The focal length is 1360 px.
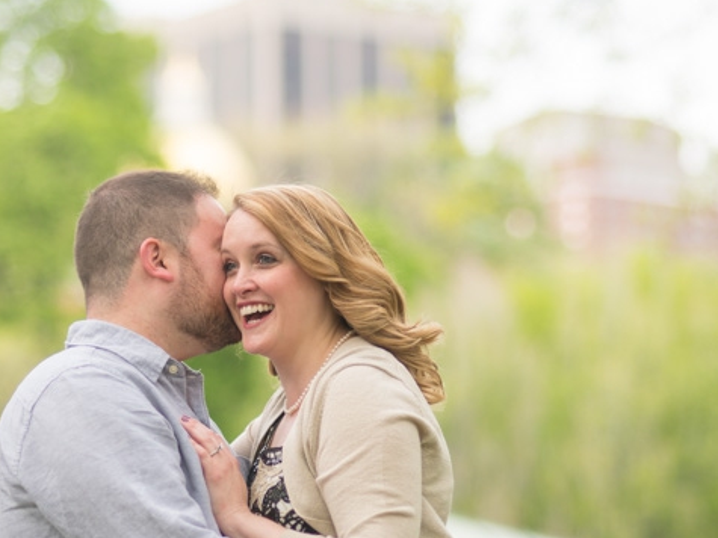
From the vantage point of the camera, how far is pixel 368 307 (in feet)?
10.9

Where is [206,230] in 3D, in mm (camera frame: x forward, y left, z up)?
(3418, 385, 97)

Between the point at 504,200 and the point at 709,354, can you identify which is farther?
the point at 709,354

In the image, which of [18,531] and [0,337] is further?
[0,337]

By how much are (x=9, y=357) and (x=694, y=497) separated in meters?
16.7

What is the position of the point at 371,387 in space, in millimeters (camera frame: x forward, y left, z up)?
(3120, -27, -272)

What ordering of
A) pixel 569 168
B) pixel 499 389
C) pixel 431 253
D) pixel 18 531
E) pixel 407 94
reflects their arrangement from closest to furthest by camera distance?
pixel 18 531, pixel 407 94, pixel 569 168, pixel 499 389, pixel 431 253

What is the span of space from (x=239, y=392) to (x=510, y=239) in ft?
72.9

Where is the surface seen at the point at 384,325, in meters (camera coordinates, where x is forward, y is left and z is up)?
(3.34, -0.06, -0.14)

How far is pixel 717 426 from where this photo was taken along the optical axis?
1318 inches

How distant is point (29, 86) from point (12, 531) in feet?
110

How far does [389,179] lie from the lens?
2271 inches

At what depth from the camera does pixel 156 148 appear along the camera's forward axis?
36925 millimetres

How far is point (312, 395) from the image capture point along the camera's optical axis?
3207 millimetres

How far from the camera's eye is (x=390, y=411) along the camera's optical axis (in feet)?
10.0

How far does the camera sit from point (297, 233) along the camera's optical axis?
3293 millimetres

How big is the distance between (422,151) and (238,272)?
50389mm

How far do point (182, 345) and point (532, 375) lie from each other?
28441 millimetres

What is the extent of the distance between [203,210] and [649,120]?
6.81 meters

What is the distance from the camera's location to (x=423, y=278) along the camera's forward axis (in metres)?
39.7

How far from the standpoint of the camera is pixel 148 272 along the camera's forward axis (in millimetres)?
3361

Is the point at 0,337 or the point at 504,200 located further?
the point at 0,337

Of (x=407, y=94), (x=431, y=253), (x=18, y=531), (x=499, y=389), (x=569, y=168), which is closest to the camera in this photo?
(x=18, y=531)
